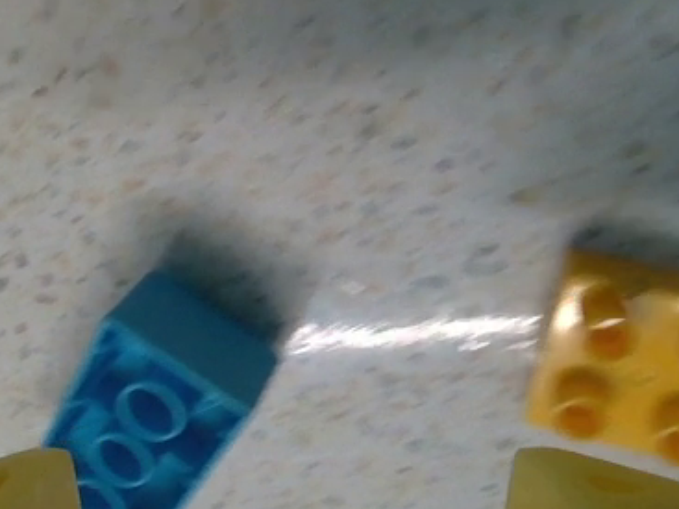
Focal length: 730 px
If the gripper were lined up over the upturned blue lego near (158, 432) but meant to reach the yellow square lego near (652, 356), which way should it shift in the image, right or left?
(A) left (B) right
(B) right
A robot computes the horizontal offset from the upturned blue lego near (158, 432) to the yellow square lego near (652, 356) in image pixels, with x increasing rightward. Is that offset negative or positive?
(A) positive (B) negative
(A) positive
